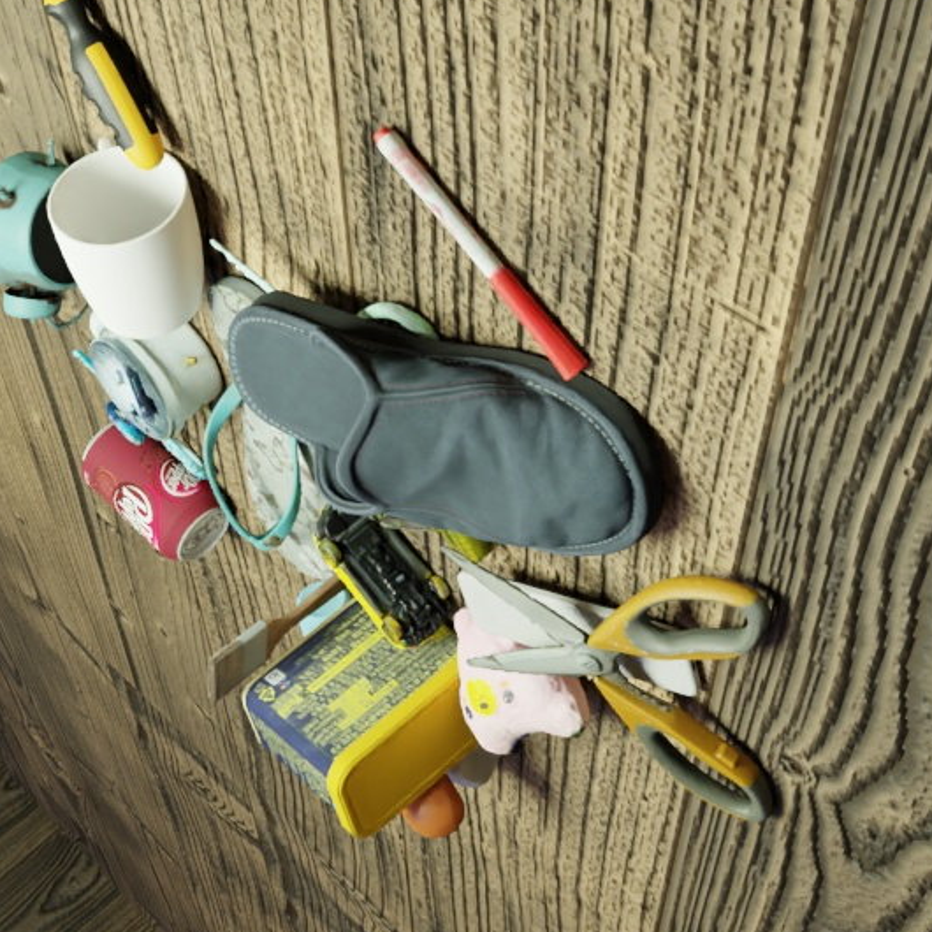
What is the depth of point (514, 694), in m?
0.917
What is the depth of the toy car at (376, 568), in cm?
100.0
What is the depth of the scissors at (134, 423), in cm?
115.9
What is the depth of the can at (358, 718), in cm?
102.8
